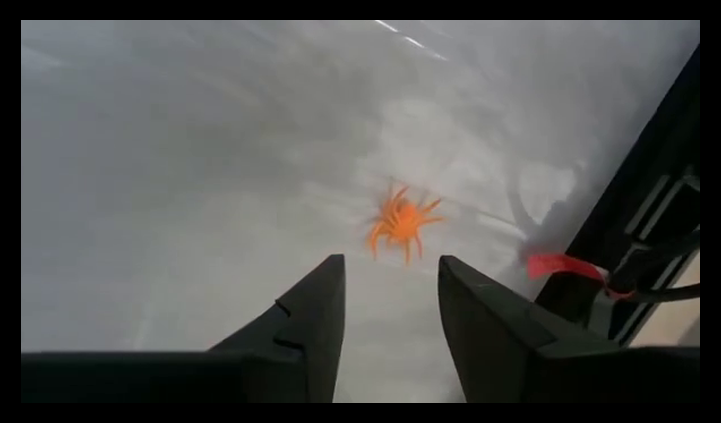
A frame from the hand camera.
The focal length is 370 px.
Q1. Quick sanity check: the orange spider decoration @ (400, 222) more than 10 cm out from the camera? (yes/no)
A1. Yes.

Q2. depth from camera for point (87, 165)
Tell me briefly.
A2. Around 11.1 cm.

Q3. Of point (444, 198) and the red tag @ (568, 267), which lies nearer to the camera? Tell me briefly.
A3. Point (444, 198) is nearer.

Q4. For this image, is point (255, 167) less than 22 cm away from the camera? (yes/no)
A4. Yes.

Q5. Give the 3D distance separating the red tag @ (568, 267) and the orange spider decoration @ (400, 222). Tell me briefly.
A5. ~9.8 cm

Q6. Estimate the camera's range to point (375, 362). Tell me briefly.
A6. It's 18.4 cm away.

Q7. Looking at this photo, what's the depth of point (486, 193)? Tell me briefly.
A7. I'd say 16.0 cm.

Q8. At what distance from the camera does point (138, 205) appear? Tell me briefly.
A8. 12.0 cm, roughly.

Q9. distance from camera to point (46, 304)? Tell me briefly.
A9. Roughly 12.5 cm.

